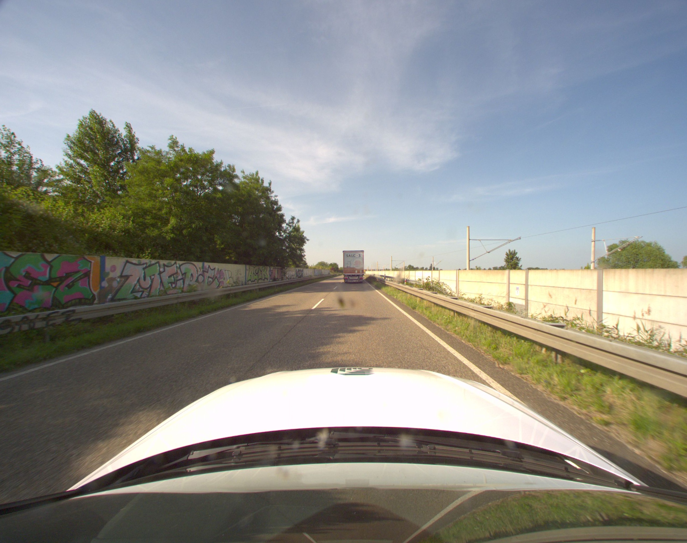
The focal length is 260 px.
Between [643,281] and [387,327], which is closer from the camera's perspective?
[387,327]

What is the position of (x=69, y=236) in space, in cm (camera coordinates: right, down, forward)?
(-1040, -122, 957)

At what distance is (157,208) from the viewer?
17.9 meters

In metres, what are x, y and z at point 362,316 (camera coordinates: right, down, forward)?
(0.46, 1.52, 8.55)

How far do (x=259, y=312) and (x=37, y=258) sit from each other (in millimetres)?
6205

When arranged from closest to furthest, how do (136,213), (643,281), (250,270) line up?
(643,281) < (136,213) < (250,270)

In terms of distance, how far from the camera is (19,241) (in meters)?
7.30

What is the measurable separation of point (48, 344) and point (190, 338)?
2368mm

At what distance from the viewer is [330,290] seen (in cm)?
2004

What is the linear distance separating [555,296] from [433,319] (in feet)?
38.9

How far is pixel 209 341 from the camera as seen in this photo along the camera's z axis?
5.67 meters

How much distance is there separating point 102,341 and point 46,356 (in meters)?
1.02

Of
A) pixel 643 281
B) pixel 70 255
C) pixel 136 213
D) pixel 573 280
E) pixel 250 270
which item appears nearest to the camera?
pixel 70 255

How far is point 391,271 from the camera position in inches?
3118

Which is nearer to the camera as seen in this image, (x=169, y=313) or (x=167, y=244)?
(x=169, y=313)

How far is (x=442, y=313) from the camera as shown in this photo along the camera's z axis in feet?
27.0

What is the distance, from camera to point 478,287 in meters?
21.7

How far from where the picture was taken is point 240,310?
10233 millimetres

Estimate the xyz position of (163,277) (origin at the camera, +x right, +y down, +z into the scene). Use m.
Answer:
(-8.61, 0.34, 11.94)

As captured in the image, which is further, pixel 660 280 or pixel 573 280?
pixel 573 280

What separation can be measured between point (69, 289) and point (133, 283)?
235cm

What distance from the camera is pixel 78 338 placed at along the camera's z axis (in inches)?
212

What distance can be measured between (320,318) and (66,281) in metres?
7.87
